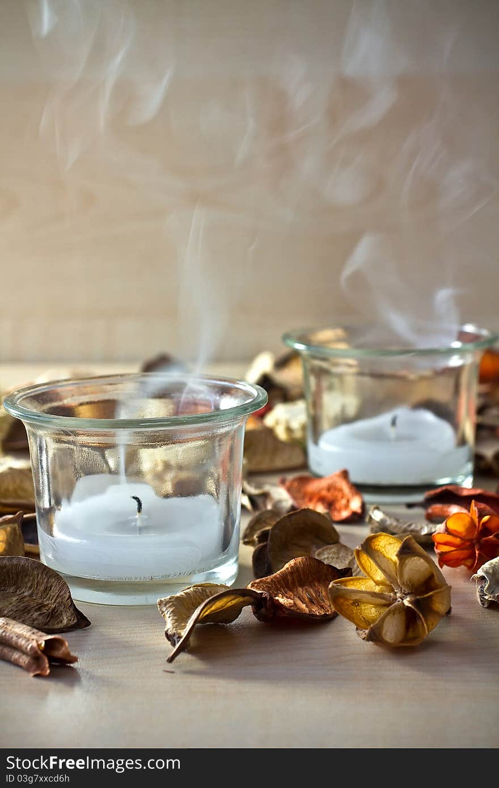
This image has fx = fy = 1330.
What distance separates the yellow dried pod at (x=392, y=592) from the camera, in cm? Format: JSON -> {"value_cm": 29.2}
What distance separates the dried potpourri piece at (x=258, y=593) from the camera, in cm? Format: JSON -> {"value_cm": 29.2}
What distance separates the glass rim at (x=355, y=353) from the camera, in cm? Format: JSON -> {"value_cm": 39.5}
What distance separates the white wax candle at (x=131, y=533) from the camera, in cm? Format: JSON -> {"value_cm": 30.2}
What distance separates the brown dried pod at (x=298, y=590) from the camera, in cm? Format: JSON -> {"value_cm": 30.2}
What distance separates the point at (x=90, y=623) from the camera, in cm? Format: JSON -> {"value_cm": 29.7}
